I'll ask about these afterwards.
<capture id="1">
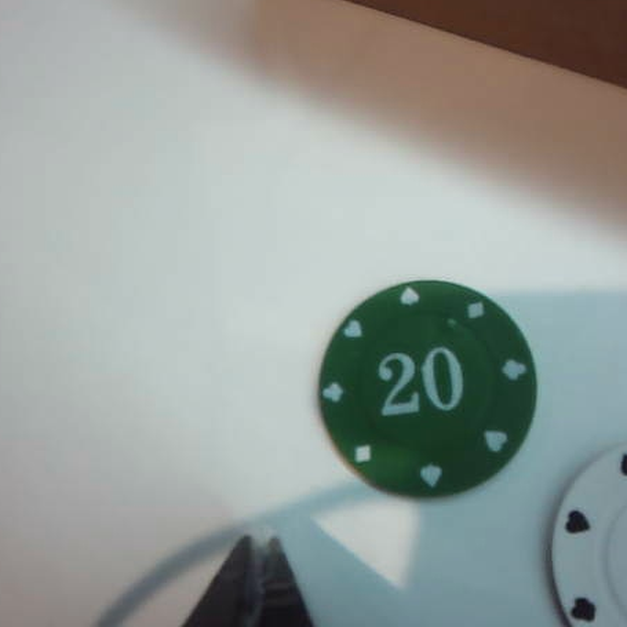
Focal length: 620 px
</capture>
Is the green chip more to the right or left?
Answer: Right.
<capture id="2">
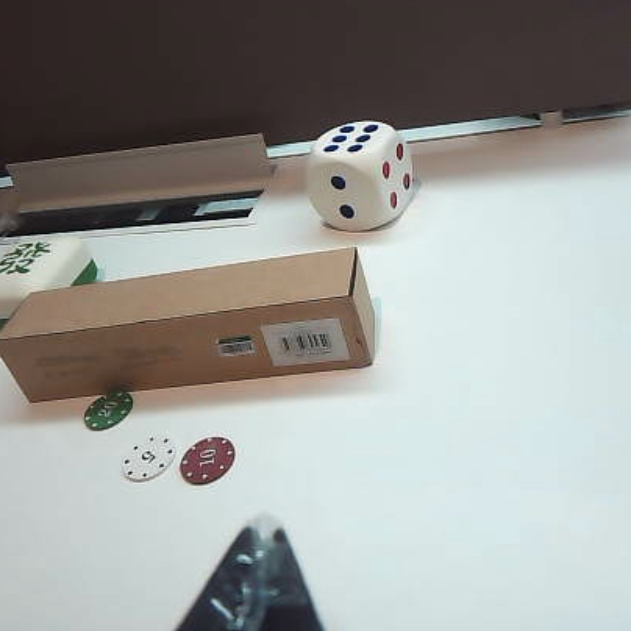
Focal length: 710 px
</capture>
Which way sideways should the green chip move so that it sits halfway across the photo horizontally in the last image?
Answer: Right.
